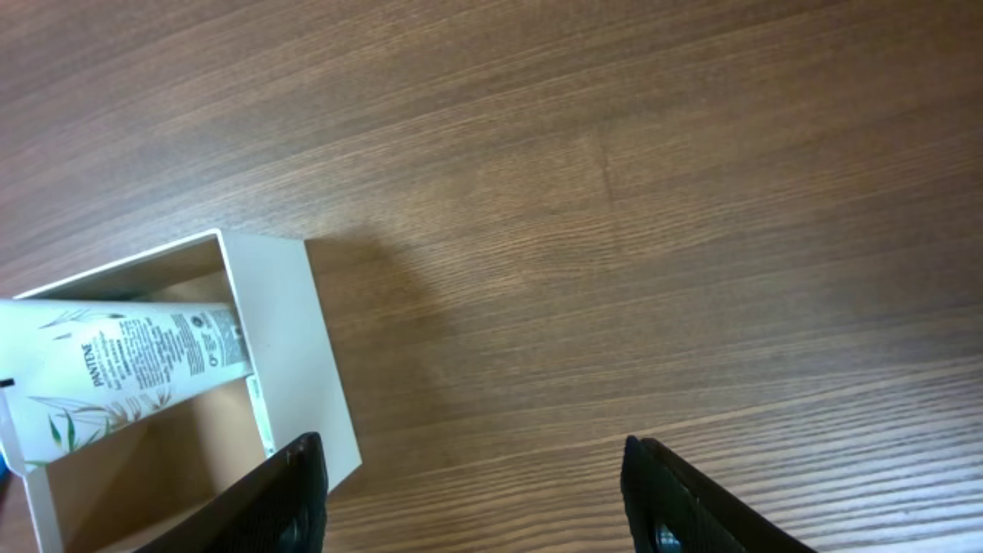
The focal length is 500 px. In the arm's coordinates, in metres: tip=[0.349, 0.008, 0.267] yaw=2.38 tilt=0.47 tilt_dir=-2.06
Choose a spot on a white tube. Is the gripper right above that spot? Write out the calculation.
White tube: at (103, 360)
Going straight down, the gripper lands at: (538, 330)
Error right in the picture ≈ -0.202 m
Error up in the picture ≈ -0.004 m
Picture right, in the arm's axes = (cos(yaw), sin(yaw)) = (cos(2.38), sin(2.38)) = (-0.724, 0.690)
Picture up, in the arm's axes = (-sin(yaw), cos(yaw)) = (-0.690, -0.724)
Move = error right * picture right + error up * picture up = -0.202 * (-0.724, 0.690) + (-0.004) * (-0.690, -0.724) = (0.149, -0.136) m
New position = tip + move = (0.349, 0.008) + (0.149, -0.136) = (0.498, -0.128) m
Length of the move = sqrt(0.149^2 + (-0.136)^2) = 0.202 m
Lined up (within 0.02 m)? 0.202 >= 0.02, so no
